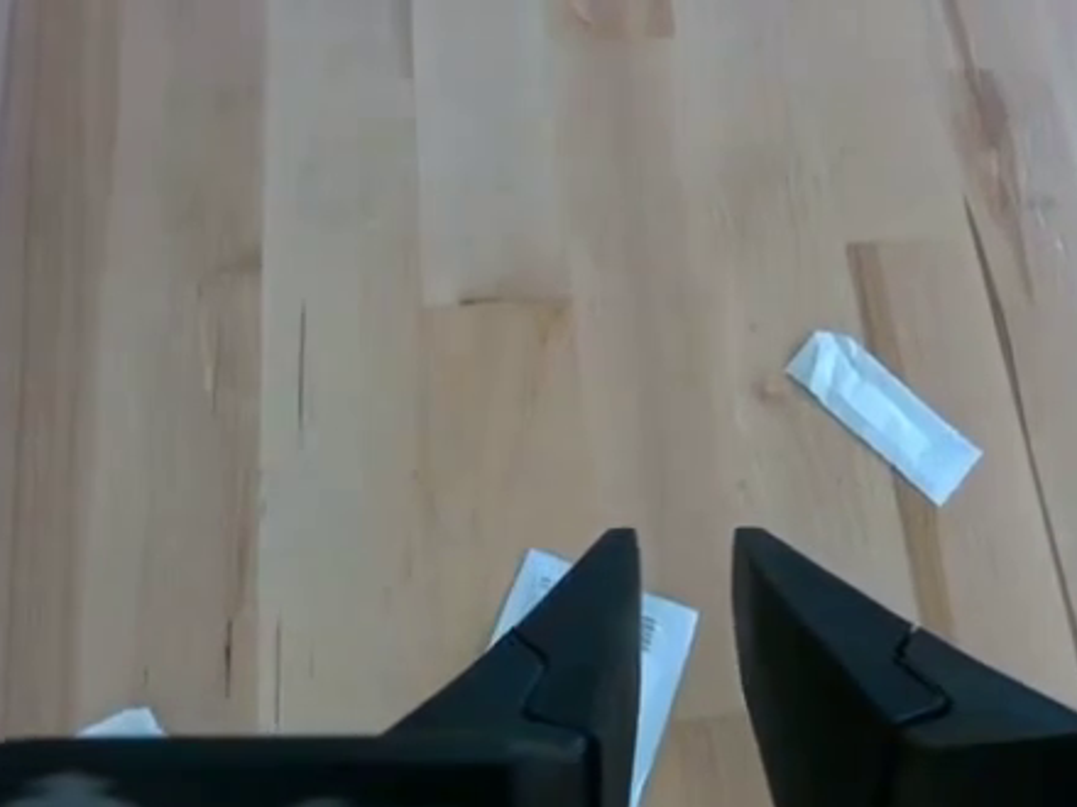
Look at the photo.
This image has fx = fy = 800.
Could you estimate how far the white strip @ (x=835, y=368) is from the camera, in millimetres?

The white strip @ (x=835, y=368) sits about 239 mm away.

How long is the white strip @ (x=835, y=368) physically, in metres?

Somewhere around 0.060 m.

